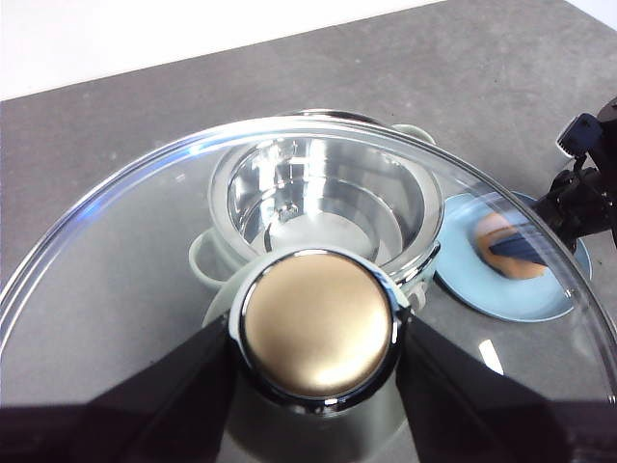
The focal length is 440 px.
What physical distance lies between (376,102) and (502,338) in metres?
0.44

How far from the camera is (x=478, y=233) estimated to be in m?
0.57

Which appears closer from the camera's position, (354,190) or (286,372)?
(286,372)

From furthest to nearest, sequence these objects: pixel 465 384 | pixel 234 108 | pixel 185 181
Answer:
pixel 234 108 → pixel 185 181 → pixel 465 384

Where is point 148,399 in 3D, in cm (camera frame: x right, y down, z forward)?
(-3.0, 3.1, 8.0)

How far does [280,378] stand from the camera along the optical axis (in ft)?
0.32

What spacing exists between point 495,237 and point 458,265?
0.06m

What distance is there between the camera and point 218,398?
0.10 m

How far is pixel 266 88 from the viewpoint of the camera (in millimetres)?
762

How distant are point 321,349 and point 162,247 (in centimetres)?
49.4

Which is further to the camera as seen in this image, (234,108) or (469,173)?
(234,108)

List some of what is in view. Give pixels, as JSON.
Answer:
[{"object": "domed glass lid", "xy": [126, 251]}]

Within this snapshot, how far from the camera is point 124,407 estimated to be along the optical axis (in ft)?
0.25

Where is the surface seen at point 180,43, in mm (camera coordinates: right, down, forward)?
(-239, -334, 781)

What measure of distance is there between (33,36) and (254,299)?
0.75m

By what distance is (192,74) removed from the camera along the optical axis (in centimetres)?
77.9

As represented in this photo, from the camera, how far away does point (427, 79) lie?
0.80 meters

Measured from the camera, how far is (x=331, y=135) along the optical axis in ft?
0.64
